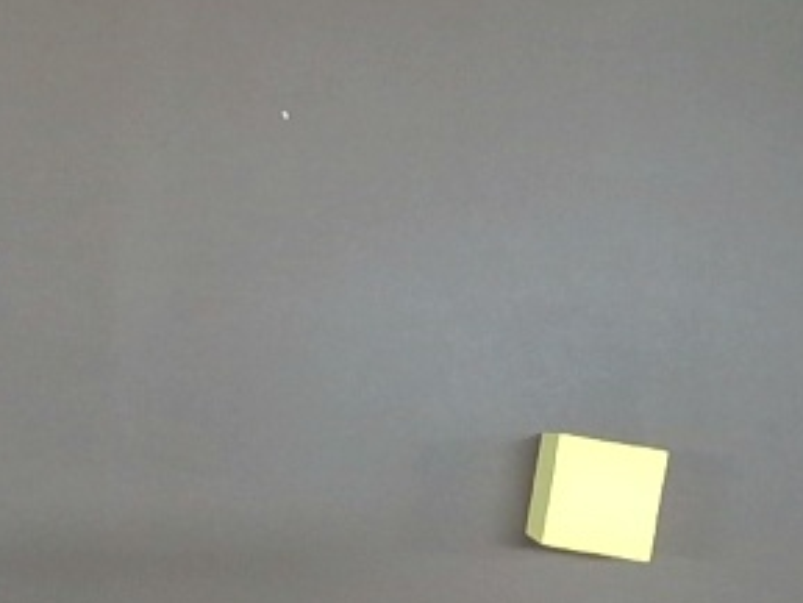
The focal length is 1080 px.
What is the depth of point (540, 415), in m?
0.646
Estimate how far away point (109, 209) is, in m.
0.654
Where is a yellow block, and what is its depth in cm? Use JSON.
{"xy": [595, 490], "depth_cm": 58.6}
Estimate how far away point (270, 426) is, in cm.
65.2
